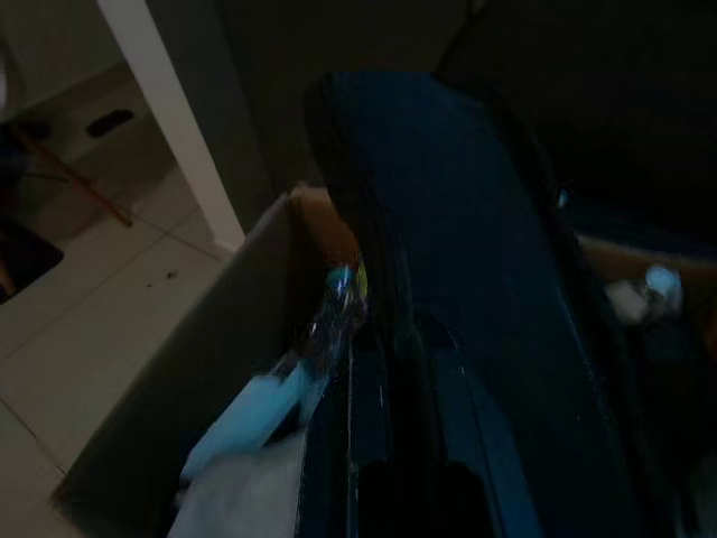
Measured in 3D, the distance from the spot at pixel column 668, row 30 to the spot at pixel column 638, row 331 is 193 millimetres.
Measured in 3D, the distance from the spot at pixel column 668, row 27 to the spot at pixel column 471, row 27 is 136 millimetres.
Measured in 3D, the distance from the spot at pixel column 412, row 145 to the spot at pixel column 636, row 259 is 228 millimetres.
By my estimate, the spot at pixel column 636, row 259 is 287 millimetres from the camera.
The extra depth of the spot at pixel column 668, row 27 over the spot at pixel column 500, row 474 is 223 millimetres.
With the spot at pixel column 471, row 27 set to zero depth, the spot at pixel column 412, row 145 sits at -238 millimetres.
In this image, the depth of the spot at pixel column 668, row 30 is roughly 290 millimetres.
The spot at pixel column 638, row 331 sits 257 millimetres from the camera.
